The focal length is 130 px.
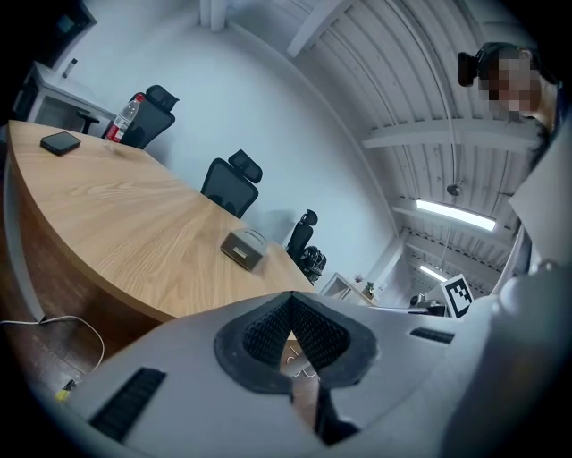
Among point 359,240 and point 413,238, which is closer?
point 359,240

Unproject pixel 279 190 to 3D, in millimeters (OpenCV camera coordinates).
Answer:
(-121, -490, 1769)

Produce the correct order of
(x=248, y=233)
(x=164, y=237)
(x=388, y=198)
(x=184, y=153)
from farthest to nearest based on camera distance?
(x=388, y=198), (x=184, y=153), (x=248, y=233), (x=164, y=237)

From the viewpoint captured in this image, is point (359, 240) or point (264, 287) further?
point (359, 240)

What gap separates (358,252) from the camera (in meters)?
2.886

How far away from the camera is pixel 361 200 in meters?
2.409

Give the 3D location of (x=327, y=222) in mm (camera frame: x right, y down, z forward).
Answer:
(669, -88, 2244)

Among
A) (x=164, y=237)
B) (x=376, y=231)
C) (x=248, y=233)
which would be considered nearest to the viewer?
(x=164, y=237)

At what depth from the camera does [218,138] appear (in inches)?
50.85

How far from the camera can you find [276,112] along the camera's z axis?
140.6 centimetres

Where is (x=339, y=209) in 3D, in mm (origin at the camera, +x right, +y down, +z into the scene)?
(888, -309, 2260)

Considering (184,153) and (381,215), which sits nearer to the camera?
(184,153)

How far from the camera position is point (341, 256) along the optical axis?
2672 mm

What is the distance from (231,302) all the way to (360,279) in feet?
10.576

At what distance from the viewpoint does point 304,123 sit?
1.579m

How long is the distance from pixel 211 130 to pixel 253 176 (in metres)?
0.844

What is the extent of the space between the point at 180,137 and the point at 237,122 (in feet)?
2.212

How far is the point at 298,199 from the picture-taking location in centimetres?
191.4

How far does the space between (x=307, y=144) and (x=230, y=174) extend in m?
1.229

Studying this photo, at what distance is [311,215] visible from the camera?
1652 millimetres

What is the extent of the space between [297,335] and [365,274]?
4.091 m

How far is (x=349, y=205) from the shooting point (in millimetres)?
2318

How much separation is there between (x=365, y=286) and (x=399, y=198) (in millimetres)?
2204
